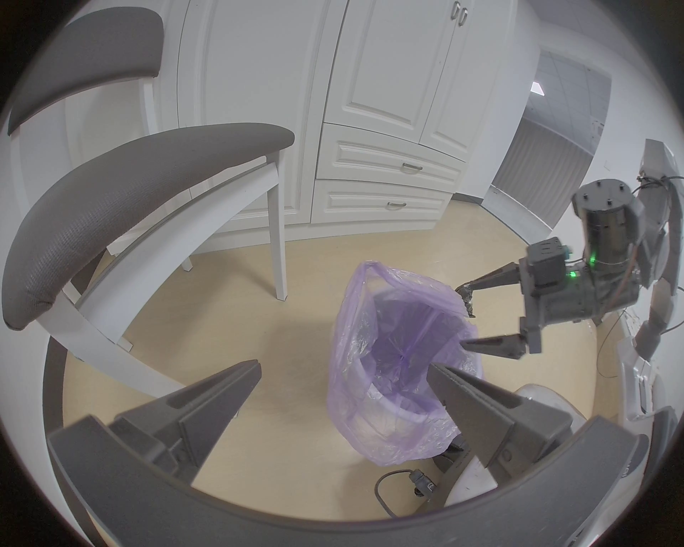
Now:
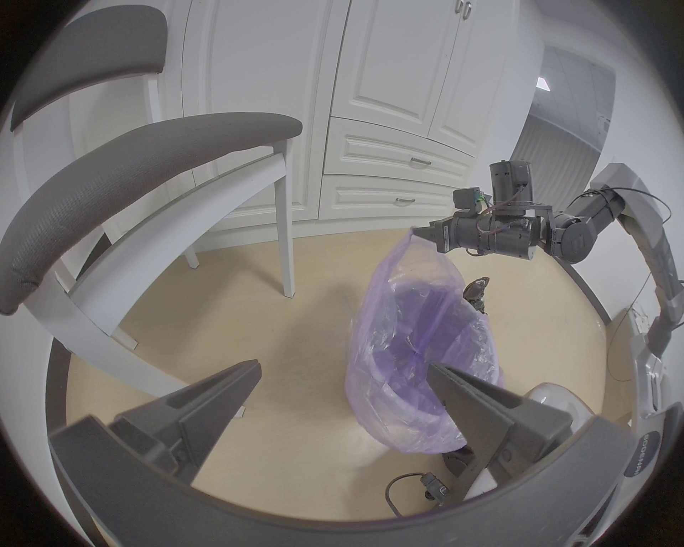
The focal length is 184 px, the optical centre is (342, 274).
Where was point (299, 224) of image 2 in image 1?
[291, 228]
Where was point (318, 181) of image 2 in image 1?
[310, 186]
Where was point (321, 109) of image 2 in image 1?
[315, 115]
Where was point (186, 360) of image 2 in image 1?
[181, 362]
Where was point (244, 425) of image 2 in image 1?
[239, 425]
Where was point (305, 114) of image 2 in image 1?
[298, 119]
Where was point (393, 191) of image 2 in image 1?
[384, 195]
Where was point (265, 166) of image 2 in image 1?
[258, 176]
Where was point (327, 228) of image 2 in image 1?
[320, 231]
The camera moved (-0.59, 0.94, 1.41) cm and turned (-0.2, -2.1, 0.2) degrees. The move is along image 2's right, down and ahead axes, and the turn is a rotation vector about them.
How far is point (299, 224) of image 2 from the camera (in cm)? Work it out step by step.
Same point in image 1: (291, 228)
Lens distortion: small
Without the rotation = (291, 228) rotated by (0.2, 2.1, -0.2) degrees = (298, 228)
Parallax in y = 228 - 224 = 4 px, too small to triangulate
Estimated depth ~ 69.3 cm
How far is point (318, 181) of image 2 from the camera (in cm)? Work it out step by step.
Same point in image 1: (310, 186)
Lens distortion: small
Without the rotation = (310, 186) rotated by (0.2, 2.1, -0.2) degrees = (317, 186)
Parallax in y = 186 - 181 = 5 px, too small to triangulate
Estimated depth ~ 58.3 cm
